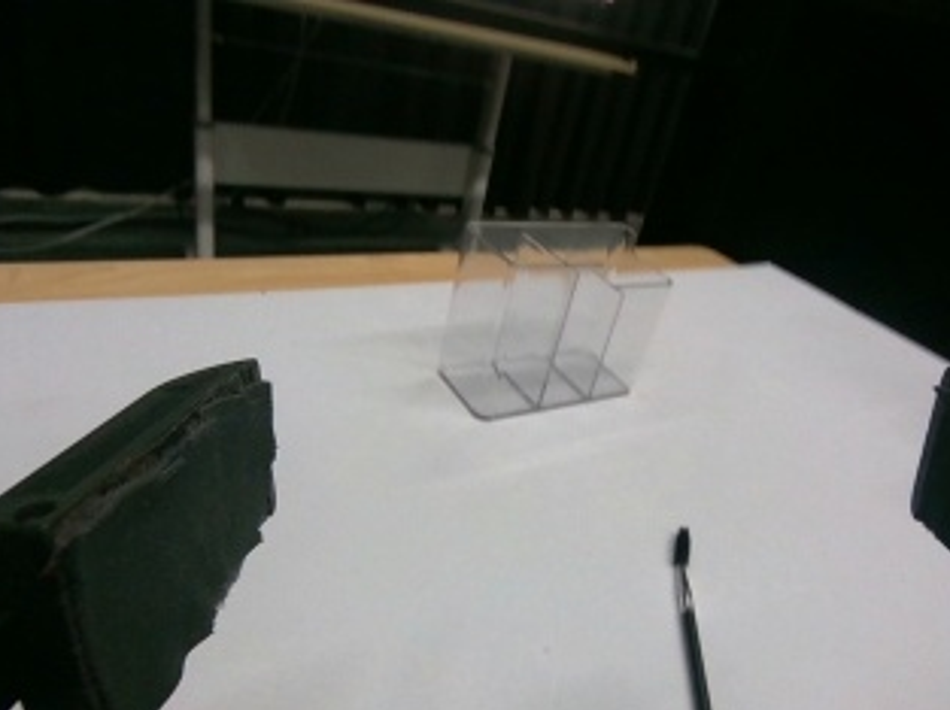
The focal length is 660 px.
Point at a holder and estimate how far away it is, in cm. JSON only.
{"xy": [559, 295], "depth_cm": 37.2}
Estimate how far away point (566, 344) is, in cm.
39.7
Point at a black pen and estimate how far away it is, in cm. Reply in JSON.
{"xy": [684, 538], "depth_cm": 33.7}
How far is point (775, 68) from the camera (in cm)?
147.0
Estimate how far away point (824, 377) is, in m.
0.56
